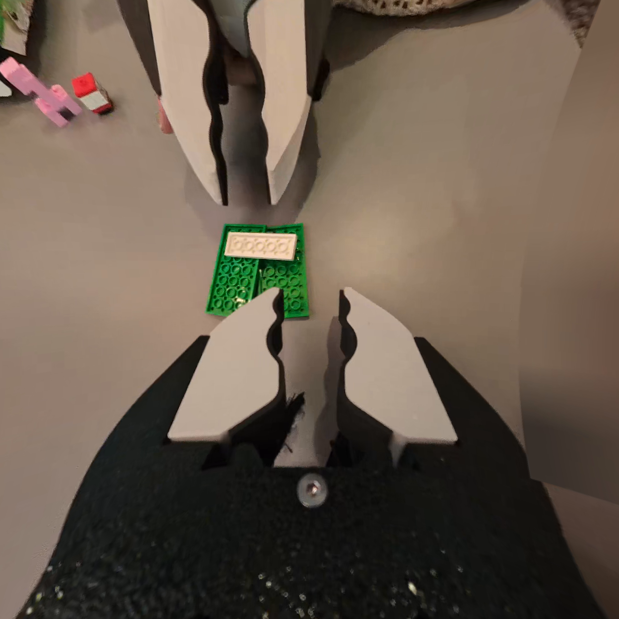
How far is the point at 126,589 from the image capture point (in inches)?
1.51

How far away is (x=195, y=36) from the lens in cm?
12.0

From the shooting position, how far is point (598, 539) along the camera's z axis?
13.3cm

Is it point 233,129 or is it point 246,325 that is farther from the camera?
point 233,129

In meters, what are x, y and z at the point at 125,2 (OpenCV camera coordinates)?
(-0.082, -0.136, 0.115)

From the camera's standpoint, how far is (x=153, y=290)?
184 mm

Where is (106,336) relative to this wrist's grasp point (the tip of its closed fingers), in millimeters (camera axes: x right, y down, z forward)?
(-141, 28, 37)

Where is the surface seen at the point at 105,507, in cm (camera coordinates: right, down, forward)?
(-4.0, 3.8, 5.0)

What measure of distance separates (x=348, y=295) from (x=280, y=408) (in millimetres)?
63

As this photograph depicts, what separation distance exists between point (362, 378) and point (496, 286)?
0.445 feet

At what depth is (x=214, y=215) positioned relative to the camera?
0.190m

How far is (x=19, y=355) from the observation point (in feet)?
0.603

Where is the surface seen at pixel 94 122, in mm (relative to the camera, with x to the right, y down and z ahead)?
(-179, -156, 216)

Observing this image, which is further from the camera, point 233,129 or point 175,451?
point 233,129

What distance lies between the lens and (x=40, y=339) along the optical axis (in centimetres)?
18.4

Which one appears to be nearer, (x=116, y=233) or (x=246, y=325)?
(x=246, y=325)

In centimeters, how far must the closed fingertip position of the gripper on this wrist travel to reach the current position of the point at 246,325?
5.3

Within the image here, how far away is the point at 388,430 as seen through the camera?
0.064 m

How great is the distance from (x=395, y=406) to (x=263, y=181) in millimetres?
180

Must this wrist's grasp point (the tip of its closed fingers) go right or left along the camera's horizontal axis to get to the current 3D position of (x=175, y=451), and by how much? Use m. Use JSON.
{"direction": "left", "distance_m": 0.031}

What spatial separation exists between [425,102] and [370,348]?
20.4 centimetres

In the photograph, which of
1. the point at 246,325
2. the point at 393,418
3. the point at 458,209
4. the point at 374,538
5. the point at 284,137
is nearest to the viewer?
the point at 374,538

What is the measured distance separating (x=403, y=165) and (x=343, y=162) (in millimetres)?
42

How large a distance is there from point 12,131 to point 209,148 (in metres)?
0.229

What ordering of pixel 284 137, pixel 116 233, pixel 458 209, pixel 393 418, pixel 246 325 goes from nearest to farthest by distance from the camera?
pixel 393 418
pixel 246 325
pixel 284 137
pixel 458 209
pixel 116 233

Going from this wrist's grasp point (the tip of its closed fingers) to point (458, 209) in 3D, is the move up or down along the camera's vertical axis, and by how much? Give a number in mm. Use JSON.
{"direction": "up", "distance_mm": 58}

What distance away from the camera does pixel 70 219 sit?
201 millimetres
